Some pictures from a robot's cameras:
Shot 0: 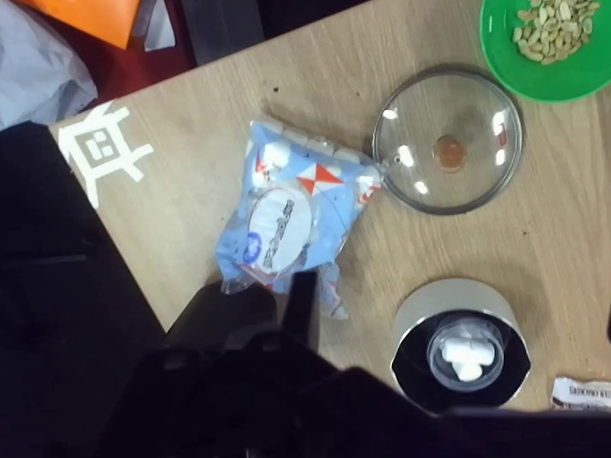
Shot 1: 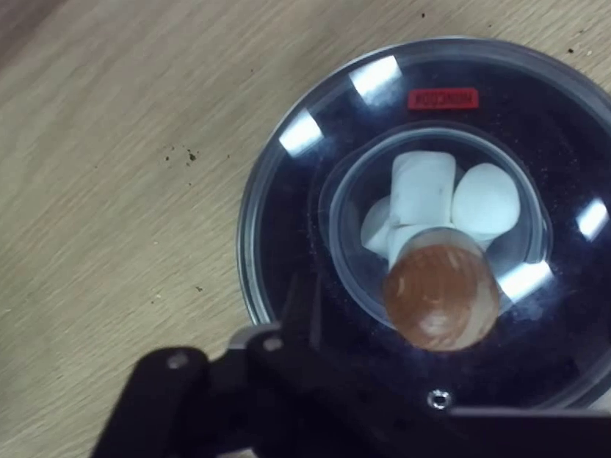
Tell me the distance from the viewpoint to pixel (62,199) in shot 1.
0.346m
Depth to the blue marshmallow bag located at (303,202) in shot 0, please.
0.606m
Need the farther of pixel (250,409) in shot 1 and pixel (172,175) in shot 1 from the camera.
pixel (172,175) in shot 1
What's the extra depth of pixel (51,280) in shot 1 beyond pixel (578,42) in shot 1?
0.106m
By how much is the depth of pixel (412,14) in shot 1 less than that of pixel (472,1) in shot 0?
0.282m
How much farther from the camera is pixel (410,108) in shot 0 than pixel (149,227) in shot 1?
0.273m
